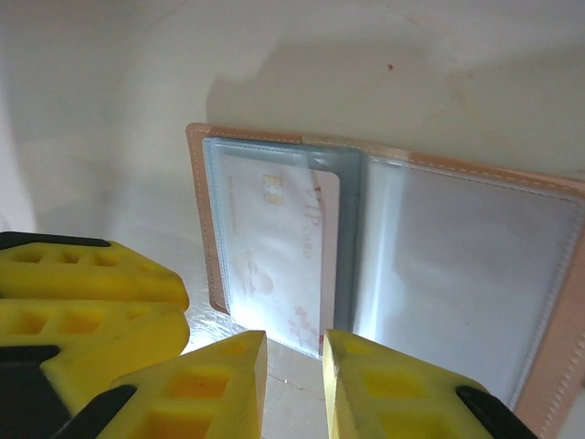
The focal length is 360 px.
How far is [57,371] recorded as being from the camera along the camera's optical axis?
83 millimetres

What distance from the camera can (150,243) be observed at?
0.222 meters

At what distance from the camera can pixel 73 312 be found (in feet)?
0.333

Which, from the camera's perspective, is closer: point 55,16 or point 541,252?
point 541,252

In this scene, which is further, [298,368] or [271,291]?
[298,368]

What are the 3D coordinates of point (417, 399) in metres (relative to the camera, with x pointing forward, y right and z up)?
(0.060, 0.021, -0.030)

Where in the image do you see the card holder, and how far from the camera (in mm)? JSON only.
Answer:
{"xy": [548, 303], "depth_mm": 109}

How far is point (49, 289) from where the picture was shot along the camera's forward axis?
11.4cm

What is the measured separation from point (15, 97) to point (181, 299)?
222mm

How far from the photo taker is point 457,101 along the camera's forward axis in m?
0.103

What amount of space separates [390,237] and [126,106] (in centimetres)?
14.9

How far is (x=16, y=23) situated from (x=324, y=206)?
0.223 m

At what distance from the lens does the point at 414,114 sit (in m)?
0.111

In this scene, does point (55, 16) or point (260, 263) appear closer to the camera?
point (260, 263)

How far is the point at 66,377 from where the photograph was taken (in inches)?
3.31

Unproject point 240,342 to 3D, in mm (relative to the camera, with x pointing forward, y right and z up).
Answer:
(82, -11, -28)

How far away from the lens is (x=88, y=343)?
91mm

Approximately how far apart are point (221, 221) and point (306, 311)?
5.5 centimetres
